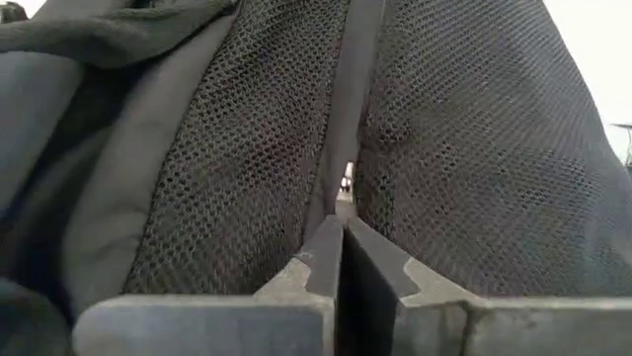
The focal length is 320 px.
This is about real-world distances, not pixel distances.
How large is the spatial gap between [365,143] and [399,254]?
5.6cm

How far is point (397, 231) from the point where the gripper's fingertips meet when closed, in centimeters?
2.0

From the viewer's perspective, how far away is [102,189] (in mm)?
97

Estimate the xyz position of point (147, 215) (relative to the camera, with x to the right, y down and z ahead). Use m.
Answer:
(-0.049, 0.011, 0.094)

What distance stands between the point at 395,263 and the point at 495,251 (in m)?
0.07

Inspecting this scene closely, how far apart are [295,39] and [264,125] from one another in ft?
0.14

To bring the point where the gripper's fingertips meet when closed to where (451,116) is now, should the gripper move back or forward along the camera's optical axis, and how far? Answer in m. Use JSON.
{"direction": "forward", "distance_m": 0.028}

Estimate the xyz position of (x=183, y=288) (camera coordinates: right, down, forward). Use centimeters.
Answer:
(-3.8, 3.1, 9.2)

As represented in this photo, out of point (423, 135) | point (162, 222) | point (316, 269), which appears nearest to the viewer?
point (316, 269)

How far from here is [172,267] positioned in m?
0.09

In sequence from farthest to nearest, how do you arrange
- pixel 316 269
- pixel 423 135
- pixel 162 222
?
pixel 423 135 → pixel 162 222 → pixel 316 269

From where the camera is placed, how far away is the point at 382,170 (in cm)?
12.1

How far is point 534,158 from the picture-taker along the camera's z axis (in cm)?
14.0

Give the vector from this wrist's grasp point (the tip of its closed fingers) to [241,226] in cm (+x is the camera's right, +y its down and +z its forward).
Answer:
(-3.4, -0.3, -0.8)

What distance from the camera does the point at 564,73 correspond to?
0.546 ft

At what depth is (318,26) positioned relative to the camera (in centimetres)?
13.5

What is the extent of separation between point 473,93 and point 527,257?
7.3 cm

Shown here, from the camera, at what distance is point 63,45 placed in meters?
0.09

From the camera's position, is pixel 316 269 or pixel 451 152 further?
pixel 451 152

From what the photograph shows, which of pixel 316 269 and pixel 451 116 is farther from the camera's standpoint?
pixel 451 116

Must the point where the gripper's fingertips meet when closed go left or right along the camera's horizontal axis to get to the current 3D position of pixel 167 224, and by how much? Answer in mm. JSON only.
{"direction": "left", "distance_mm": 54}

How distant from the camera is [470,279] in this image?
11.6 centimetres

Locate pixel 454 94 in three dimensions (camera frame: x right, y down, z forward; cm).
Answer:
(6.2, -3.7, 14.0)

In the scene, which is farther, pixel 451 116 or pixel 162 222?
pixel 451 116

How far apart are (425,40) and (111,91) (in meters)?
0.13

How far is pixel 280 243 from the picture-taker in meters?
0.10

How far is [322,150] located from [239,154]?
30 millimetres
